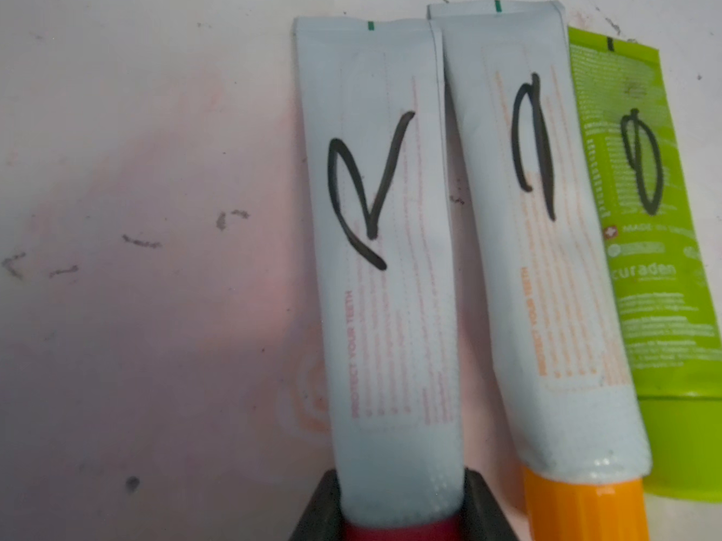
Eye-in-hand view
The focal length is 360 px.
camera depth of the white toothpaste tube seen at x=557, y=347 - 0.090 m
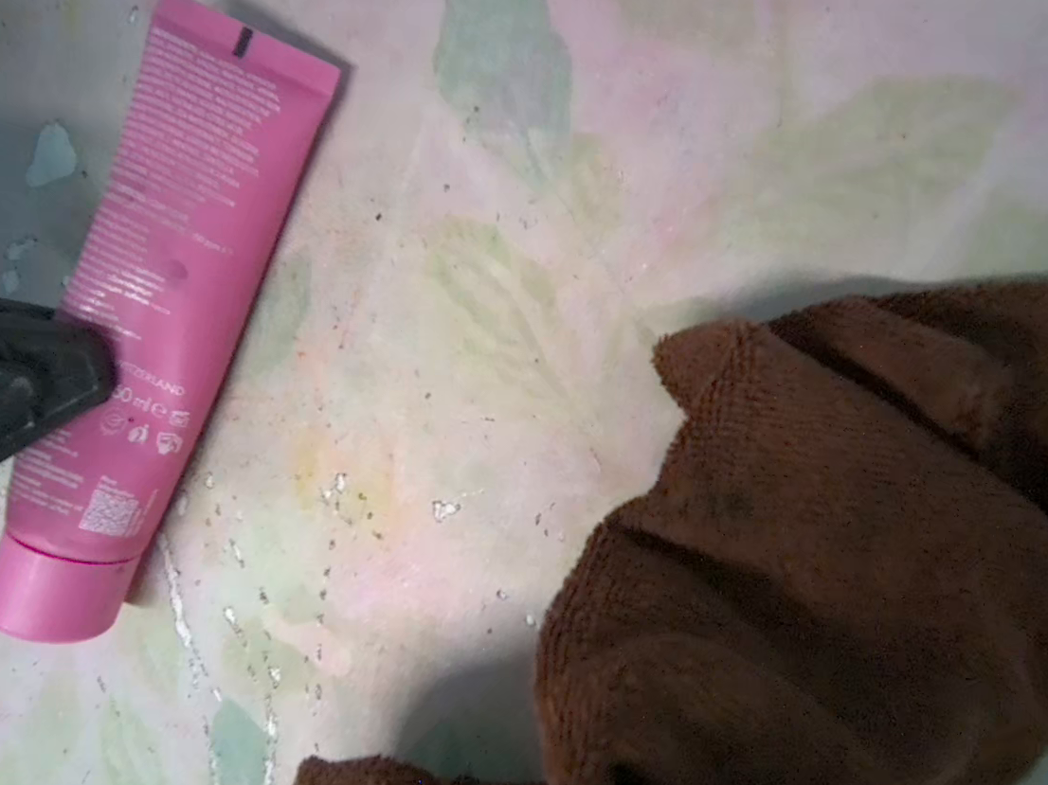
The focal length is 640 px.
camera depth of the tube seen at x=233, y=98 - 0.155 m
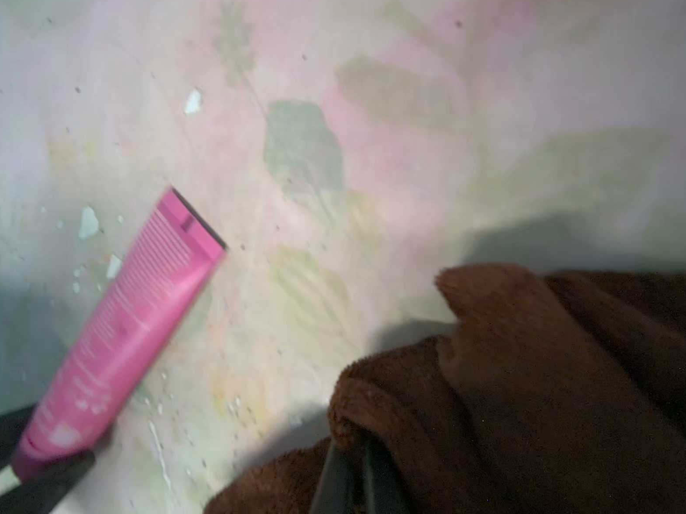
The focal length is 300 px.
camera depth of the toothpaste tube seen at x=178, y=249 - 0.126 m
